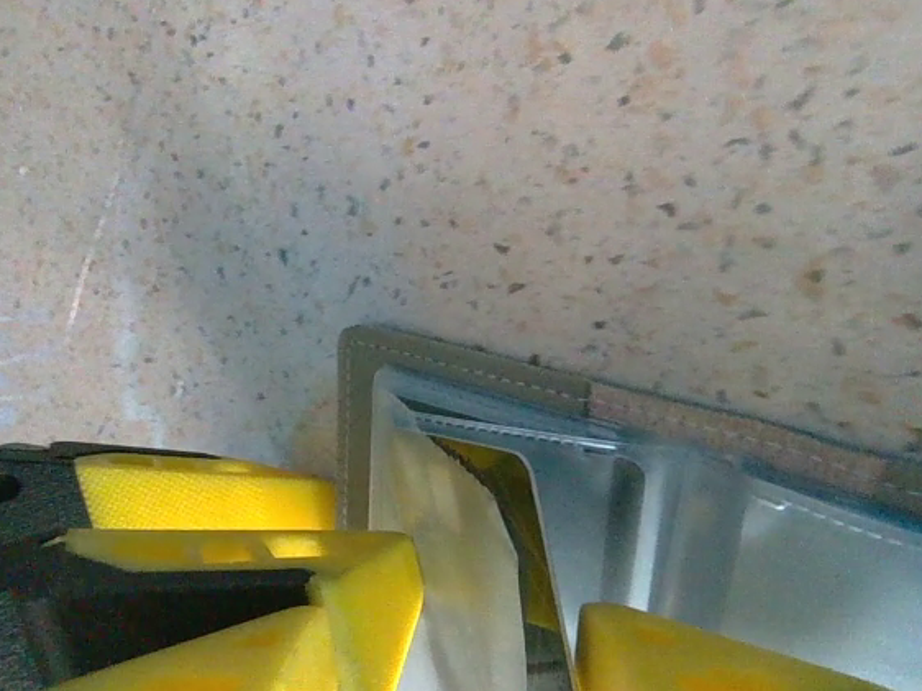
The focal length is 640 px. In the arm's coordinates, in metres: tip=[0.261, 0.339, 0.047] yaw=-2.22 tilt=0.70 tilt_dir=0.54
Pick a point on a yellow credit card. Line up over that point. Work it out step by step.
Yellow credit card: pixel (525, 522)
Going straight down, the gripper lands at: (548, 561)
Error right in the image ≈ -0.004 m
Error up in the image ≈ 0.006 m
Image right, in the arm's axes = (cos(yaw), sin(yaw)) = (cos(-2.22), sin(-2.22)) = (-0.605, -0.797)
Image up, in the arm's axes = (-sin(yaw), cos(yaw)) = (0.797, -0.605)
Move = error right · image right + error up · image up = -0.004 · (-0.605, -0.797) + 0.006 · (0.797, -0.605) = (0.007, 0.000) m
Target = tip + move = (0.261, 0.339) + (0.007, 0.000) = (0.268, 0.339) m
Length of the move = √(0.007² + 0.000²) = 0.007 m
Lined up to begin with (within 0.02 m)? 0.007 < 0.02, so yes
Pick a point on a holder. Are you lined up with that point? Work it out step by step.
Holder: pixel (456, 365)
Going straight down, the gripper lands at: (548, 561)
Error right in the image ≈ -0.026 m
Error up in the image ≈ 0.031 m
Image right, in the arm's axes = (cos(yaw), sin(yaw)) = (cos(-2.22), sin(-2.22)) = (-0.605, -0.797)
Image up, in the arm's axes = (-sin(yaw), cos(yaw)) = (0.797, -0.605)
Move = error right · image right + error up · image up = -0.026 · (-0.605, -0.797) + 0.031 · (0.797, -0.605) = (0.040, 0.002) m
Target = tip + move = (0.261, 0.339) + (0.040, 0.002) = (0.301, 0.341) m
Length of the move = √(0.040² + 0.002²) = 0.040 m
Lined up (within 0.02 m)? 0.040 ≥ 0.02, so no
